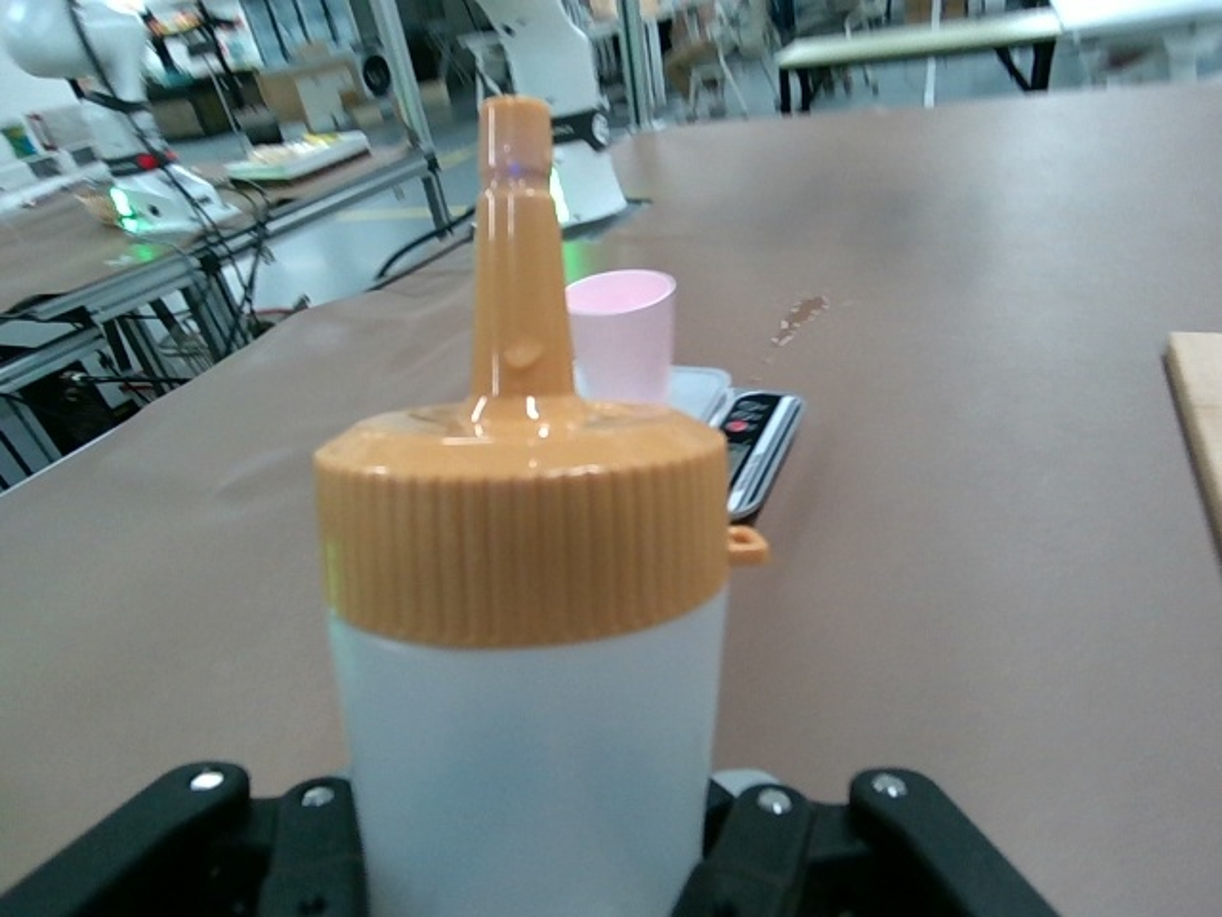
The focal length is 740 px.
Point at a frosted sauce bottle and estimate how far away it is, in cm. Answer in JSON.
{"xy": [527, 549], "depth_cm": 7.5}
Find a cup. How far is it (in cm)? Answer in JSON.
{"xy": [621, 310], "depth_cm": 48.6}
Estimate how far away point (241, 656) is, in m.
0.423
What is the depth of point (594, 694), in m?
0.082
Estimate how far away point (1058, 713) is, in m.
0.319
